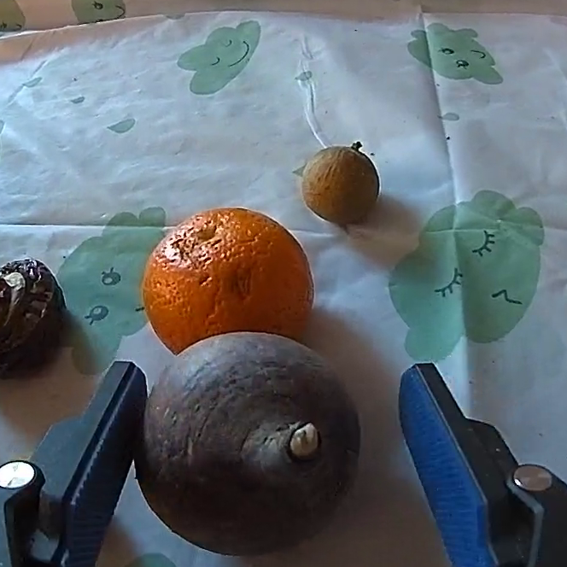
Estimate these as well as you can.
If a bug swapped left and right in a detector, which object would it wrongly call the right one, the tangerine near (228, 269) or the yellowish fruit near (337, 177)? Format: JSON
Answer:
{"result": "the tangerine"}
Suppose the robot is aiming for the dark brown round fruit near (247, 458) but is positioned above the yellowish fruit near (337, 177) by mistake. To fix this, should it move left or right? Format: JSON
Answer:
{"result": "left"}
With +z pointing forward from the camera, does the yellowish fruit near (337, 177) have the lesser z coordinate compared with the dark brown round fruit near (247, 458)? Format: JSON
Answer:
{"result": "no"}
